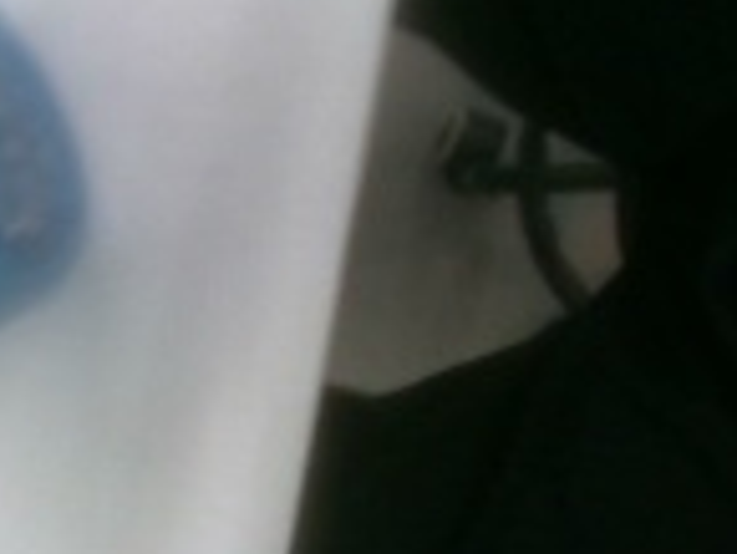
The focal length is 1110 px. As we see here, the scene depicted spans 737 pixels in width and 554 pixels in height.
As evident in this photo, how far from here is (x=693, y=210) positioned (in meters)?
0.463

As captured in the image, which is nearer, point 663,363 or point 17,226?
point 17,226

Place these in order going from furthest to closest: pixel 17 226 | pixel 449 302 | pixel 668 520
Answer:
pixel 449 302 → pixel 668 520 → pixel 17 226

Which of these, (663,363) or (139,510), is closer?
(139,510)

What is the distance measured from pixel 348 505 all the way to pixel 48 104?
0.719 feet

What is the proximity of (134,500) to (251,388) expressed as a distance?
0.157ft

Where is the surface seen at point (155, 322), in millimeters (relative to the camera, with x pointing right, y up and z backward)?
(-61, -13, -312)

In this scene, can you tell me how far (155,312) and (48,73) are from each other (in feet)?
0.244

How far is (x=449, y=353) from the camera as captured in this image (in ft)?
2.909

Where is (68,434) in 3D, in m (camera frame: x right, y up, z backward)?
(-0.087, -0.046, -0.314)

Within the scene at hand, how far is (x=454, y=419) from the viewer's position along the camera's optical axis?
1.531ft

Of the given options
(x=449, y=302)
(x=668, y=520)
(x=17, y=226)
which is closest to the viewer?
(x=17, y=226)

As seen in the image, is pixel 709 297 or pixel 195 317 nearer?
pixel 195 317

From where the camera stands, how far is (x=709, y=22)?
42.9cm

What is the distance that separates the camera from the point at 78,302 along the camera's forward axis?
30.8 cm

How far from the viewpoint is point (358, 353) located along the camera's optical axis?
34.45 inches

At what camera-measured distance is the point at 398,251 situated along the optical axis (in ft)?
2.856

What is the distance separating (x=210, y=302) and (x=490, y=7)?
7.76 inches

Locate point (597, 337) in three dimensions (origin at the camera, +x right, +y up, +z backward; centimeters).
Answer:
(8.9, -2.4, -48.0)

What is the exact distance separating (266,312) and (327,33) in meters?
0.080

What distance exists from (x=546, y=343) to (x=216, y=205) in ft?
0.720

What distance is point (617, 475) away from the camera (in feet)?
1.470

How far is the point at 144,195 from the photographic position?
1.004 ft
